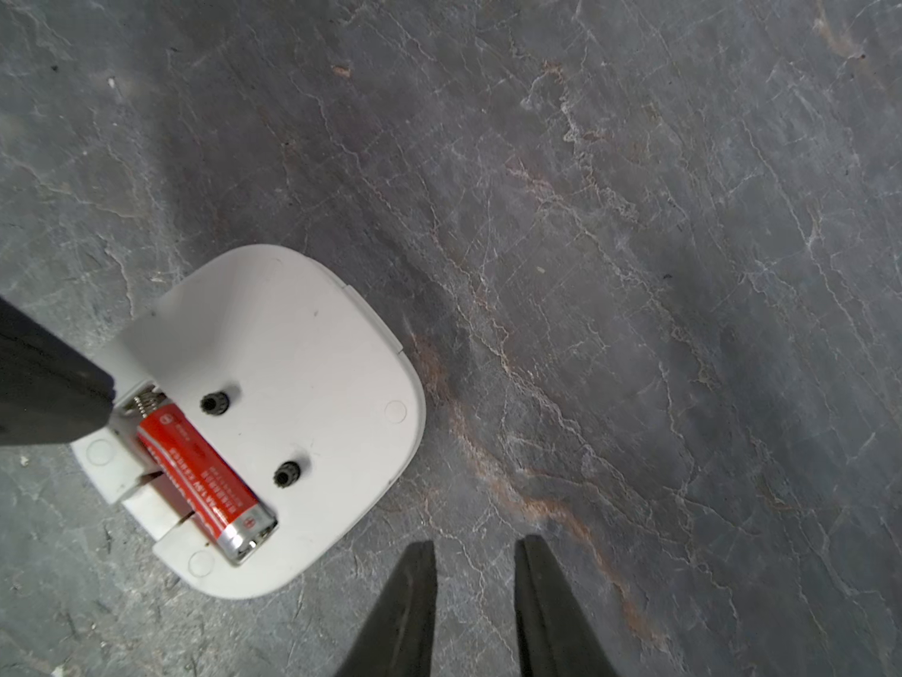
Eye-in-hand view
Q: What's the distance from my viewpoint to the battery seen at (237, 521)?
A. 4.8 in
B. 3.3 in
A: A. 4.8 in
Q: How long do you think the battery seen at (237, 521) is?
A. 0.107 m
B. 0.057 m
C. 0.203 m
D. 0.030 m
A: B. 0.057 m
